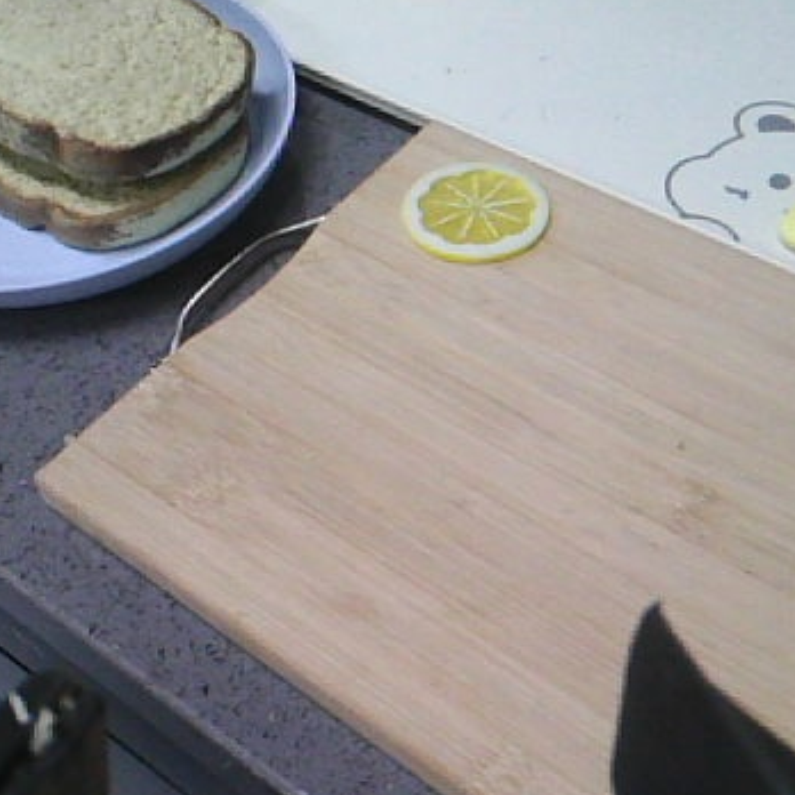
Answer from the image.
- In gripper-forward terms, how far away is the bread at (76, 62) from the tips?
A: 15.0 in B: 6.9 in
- A
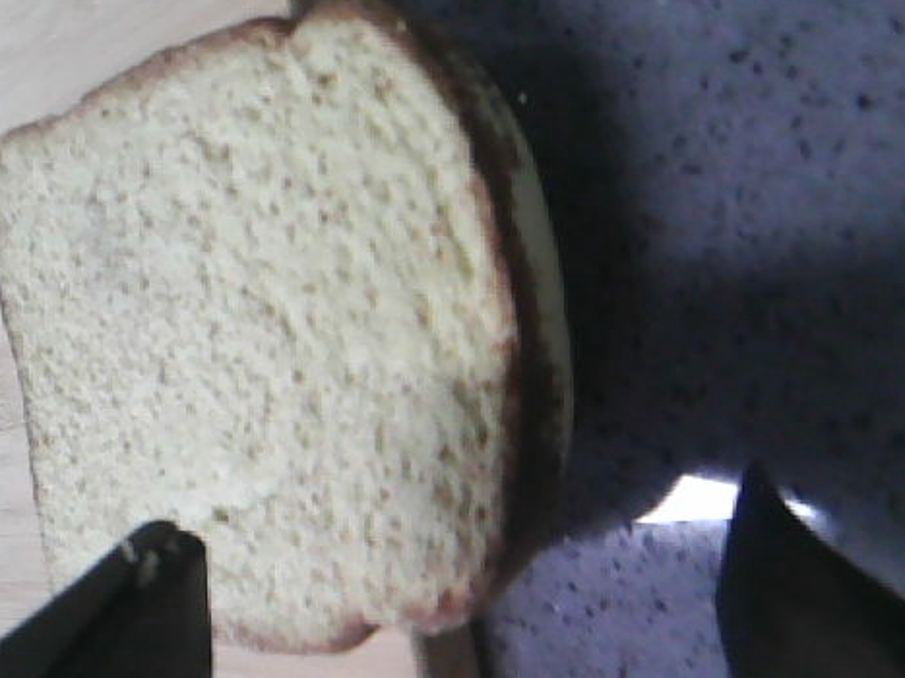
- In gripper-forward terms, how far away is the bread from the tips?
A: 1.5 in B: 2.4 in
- B
